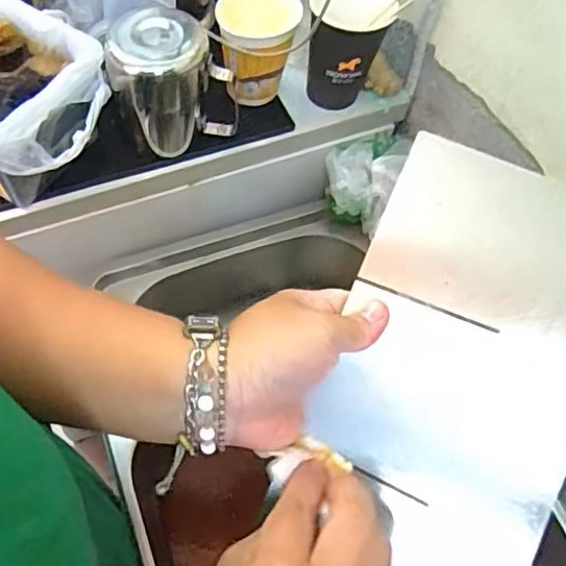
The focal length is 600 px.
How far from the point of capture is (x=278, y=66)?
650 millimetres

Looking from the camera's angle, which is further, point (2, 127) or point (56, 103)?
point (56, 103)

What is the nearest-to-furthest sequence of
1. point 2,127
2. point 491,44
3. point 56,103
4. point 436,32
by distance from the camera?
point 2,127 < point 56,103 < point 491,44 < point 436,32

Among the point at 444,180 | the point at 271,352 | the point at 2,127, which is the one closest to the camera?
the point at 271,352

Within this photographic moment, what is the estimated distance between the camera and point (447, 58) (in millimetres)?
663

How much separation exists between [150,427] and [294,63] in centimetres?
55.0

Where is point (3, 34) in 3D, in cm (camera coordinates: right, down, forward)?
(-28.3, -25.2, 56.7)

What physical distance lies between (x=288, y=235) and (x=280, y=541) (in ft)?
1.687

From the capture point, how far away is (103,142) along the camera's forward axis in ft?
2.015

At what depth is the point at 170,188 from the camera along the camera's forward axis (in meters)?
0.666

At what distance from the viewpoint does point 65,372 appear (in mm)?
298

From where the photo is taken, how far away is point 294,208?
0.769m

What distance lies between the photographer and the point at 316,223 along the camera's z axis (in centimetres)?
77.3

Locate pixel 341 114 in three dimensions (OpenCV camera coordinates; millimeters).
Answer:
(67, -201, 720)

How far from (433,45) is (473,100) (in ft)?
0.259

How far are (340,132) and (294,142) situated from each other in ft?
0.202

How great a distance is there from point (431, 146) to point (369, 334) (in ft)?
0.377

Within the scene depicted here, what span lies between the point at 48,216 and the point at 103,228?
0.067m

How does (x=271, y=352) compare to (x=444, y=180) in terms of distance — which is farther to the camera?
(x=444, y=180)

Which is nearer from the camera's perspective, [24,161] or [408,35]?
[24,161]

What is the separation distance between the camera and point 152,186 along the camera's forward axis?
653mm

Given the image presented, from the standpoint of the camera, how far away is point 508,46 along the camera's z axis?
1.912 feet

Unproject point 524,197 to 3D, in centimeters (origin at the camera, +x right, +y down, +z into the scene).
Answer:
(13.1, -4.8, 35.2)
